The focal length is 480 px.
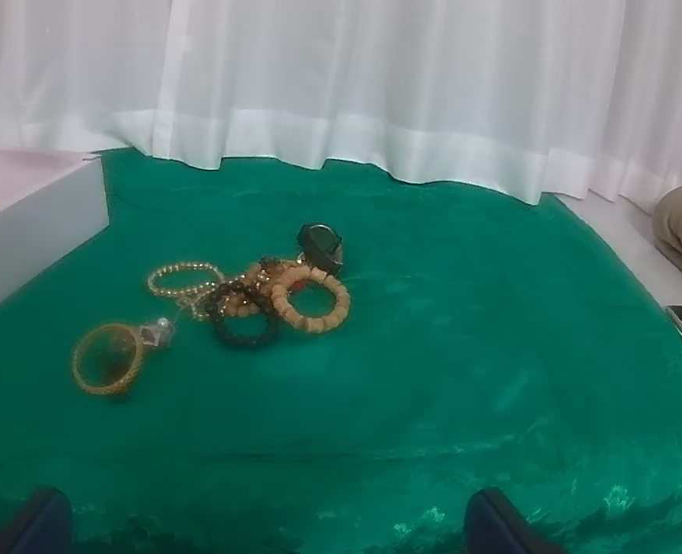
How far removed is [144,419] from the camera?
32.8 centimetres

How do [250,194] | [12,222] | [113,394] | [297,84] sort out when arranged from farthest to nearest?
[297,84], [250,194], [12,222], [113,394]

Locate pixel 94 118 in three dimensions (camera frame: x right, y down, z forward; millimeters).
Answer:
(-444, -315, 775)

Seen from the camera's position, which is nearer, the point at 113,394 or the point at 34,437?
the point at 34,437

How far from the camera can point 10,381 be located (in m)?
0.34

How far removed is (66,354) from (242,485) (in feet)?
0.71

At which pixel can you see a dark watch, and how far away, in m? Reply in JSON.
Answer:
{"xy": [322, 245], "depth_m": 0.559}

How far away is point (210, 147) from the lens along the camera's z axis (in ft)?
2.46

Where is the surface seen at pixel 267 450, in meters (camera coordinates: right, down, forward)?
(-0.051, 0.122, 0.319)

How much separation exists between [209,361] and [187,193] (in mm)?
365

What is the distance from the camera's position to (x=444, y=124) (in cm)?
77.2

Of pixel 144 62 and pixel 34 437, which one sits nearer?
pixel 34 437

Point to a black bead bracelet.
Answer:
(241, 327)

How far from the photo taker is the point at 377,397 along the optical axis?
38.1 centimetres

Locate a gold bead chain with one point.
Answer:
[184, 278]

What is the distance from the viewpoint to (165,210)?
627 millimetres

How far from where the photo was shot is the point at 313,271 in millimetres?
505

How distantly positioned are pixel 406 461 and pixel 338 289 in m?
0.21

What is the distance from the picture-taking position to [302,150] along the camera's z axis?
800 millimetres

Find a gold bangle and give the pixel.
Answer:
(106, 359)

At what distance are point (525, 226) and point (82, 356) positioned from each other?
65.0cm

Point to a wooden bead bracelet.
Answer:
[313, 302]
